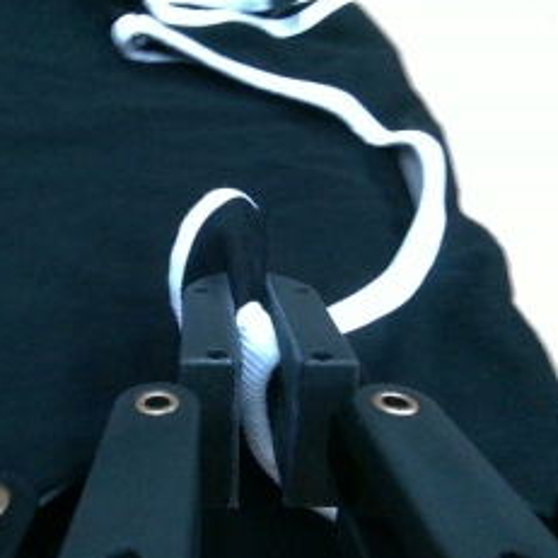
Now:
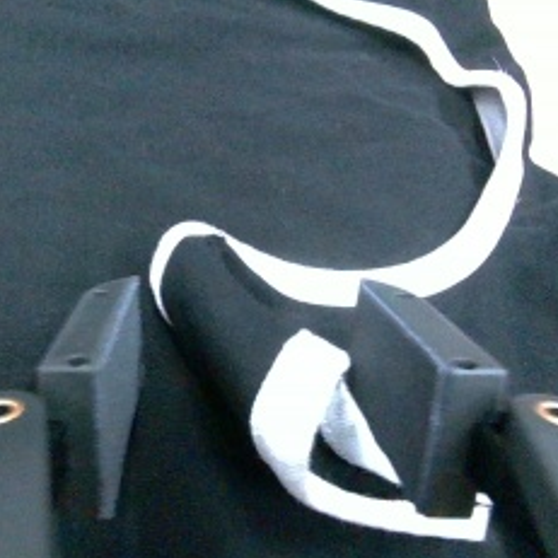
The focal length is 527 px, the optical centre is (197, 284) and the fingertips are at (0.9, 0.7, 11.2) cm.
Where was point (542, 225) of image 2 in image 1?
[463, 268]
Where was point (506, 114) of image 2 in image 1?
[422, 166]
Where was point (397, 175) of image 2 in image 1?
[316, 231]
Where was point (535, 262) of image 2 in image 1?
[456, 301]
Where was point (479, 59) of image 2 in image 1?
[403, 121]
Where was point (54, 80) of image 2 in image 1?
out of view
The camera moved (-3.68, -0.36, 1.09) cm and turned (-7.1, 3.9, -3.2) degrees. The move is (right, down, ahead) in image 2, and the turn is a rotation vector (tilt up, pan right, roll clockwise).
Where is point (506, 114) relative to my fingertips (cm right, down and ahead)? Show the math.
Same point in image 1: (422, 166)
Lens distortion: small
Without the rotation = (422, 166) rotated by (7.1, -3.9, 3.2) degrees = (396, 111)
Parallax in x = 396 - 506 = -110 px
Pixels from centre = 396 - 197 = 199 px
Depth = (focal length * move right - pixels from centre * move ahead) / parallax = (527 * (-3.68) - 199 * 1.09) / (-110) = (-1939.36 - 216.91) / (-110) = -2156.27 / (-110) = 19.6 cm
Right of the camera = (x - centre x) * depth / focal length = (506 - 197) * 19.6 / 527 = 11.5 cm
Down from the camera = (y - centre y) * depth / focal length = (114 - 284) * 19.6 / 527 = -6.3 cm
From the fingertips = (right, down, depth) - fingertips = (11.5, -6.3, 19.6) - (0.9, 0.7, 11.2) = (10.6, -7.0, 8.4) cm
Would the fingertips close on that exact spot? no
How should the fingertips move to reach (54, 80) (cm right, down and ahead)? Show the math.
Same point in image 1: out of view, so can't triangulate
Depth: about 14.0 cm
Right of the camera = (x - centre x) * depth / focal length = (54 - 197) * 14.0 / 527 = -3.8 cm
Down from the camera = (y - centre y) * depth / focal length = (80 - 284) * 14.0 / 527 = -5.4 cm
From the fingertips = (right, down, depth) - fingertips = (-3.8, -5.4, 14.0) - (0.9, 0.7, 11.2) = (-4.7, -6.1, 2.8) cm
Would the fingertips close on that exact spot? no
